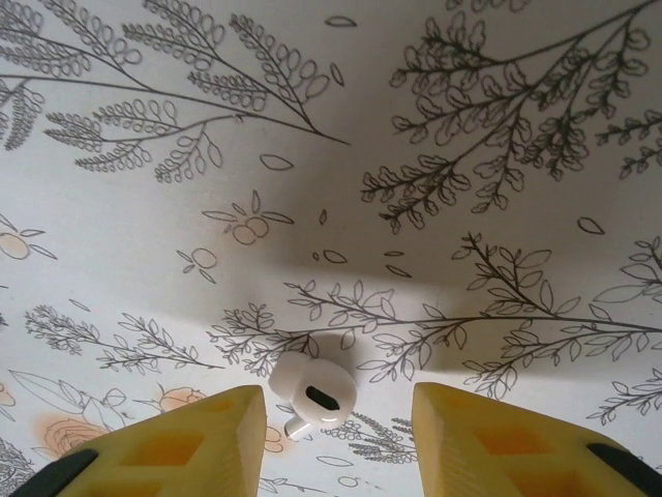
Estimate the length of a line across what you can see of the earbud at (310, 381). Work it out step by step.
Physical span ≈ 1.9 cm
Edge pixels: (301, 353), (326, 428)
Apparent span = sqrt((326 - 301)^2 + (428 - 353)^2) = 79 px
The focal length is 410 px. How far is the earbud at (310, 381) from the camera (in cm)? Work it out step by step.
Distance from the camera = focal length * physical span / apparent span = 410 * 1.9 / 79 = 9.9 cm
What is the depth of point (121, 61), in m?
0.074
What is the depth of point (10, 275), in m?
0.108
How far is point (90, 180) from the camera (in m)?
0.088
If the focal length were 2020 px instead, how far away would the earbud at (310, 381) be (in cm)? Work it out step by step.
Distance from the camera = focal length * physical span / apparent span = 2020 * 1.9 / 79 = 48.6 cm
